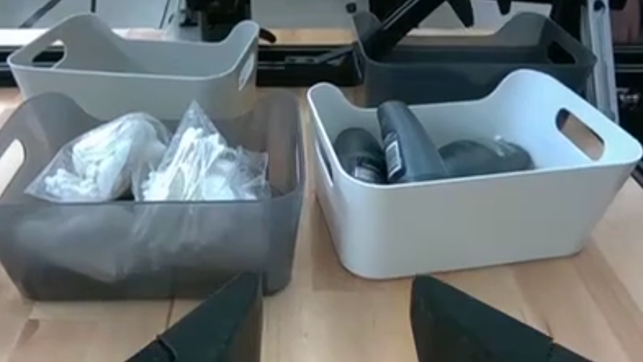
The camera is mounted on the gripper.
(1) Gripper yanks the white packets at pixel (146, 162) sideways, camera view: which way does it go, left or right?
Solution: right
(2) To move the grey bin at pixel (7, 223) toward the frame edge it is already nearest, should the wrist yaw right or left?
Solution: right
